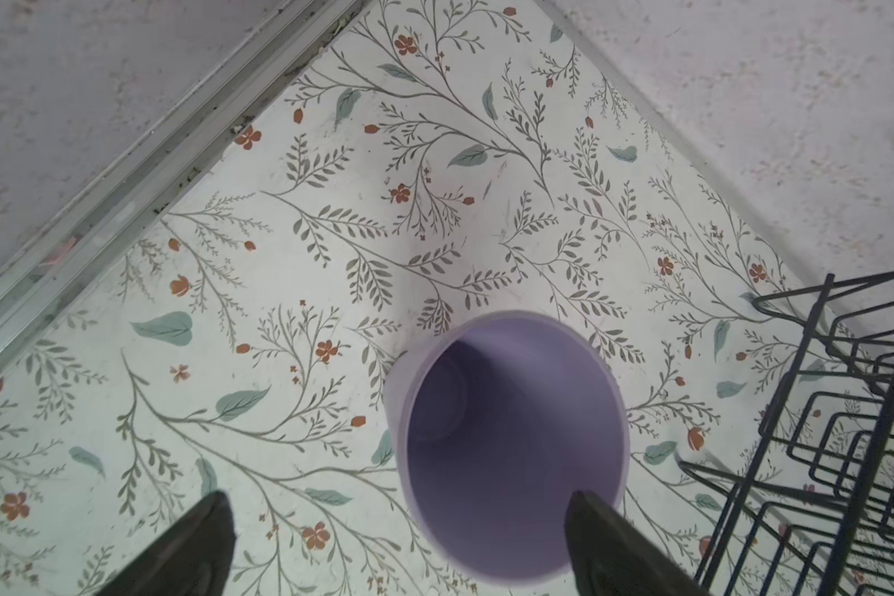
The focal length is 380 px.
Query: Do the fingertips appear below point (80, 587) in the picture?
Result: nope
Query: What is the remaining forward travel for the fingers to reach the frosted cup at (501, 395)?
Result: 10.8cm
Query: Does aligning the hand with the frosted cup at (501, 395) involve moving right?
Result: yep
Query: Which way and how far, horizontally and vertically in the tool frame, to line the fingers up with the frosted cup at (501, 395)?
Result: right by 5.8cm / down by 5.6cm
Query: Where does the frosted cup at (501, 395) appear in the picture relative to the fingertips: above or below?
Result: above
